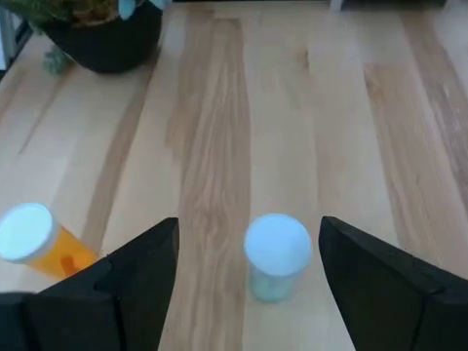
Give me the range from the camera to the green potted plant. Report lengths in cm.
22.7

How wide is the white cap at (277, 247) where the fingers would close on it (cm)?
2.5

